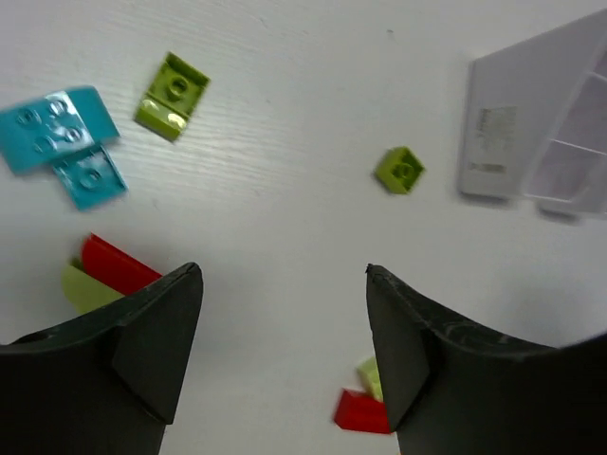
Splitting the picture with one vertical line so the green lego at <169, 101> and the small lime brick at <367, 370> land on different sides, which side gets the green lego at <169, 101>: right or left?
[A] left
[B] right
[A] left
If a divider were set up midway between the small lime brick at <367, 370> and the green lego at <169, 101>, which compartment would the green lego at <169, 101> end up in, from the camera's view: right or left?
[A] right
[B] left
[B] left
